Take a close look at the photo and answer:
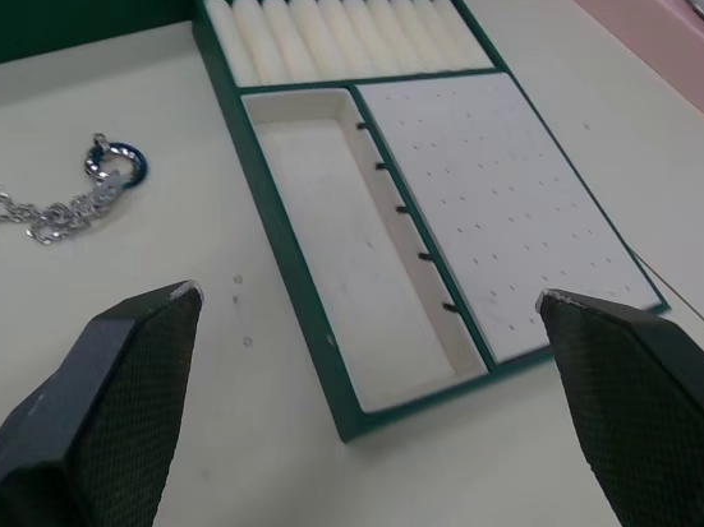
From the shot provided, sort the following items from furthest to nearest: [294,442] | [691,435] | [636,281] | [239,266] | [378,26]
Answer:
[378,26] > [636,281] > [239,266] > [294,442] > [691,435]

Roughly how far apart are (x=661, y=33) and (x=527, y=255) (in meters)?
0.25

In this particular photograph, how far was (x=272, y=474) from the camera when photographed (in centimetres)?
16.3

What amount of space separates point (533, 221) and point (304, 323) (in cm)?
11.3

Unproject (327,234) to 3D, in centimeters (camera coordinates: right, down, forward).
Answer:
(-1.1, -1.2, 21.3)

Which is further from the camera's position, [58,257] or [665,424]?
[58,257]

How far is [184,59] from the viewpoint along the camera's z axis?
236 millimetres

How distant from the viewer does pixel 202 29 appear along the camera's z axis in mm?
230

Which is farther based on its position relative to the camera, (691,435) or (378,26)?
(378,26)

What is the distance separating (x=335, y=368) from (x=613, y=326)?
104 mm

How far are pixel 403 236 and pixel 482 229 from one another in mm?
34

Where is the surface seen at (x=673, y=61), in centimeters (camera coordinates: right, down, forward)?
(22.6, -14.2, 35.5)

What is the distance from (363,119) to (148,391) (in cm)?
17.6

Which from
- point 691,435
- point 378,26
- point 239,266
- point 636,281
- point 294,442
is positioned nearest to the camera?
point 691,435

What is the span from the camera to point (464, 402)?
0.20 metres

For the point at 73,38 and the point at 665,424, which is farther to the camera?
the point at 73,38

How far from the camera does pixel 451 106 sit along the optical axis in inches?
9.57

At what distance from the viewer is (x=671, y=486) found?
6.7cm

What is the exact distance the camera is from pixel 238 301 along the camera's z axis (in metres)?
0.19

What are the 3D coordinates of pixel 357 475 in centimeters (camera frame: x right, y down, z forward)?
(0.2, 7.2, 17.1)

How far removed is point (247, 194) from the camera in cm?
21.1

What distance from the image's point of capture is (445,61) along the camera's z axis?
0.26 m

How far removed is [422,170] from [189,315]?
0.15m
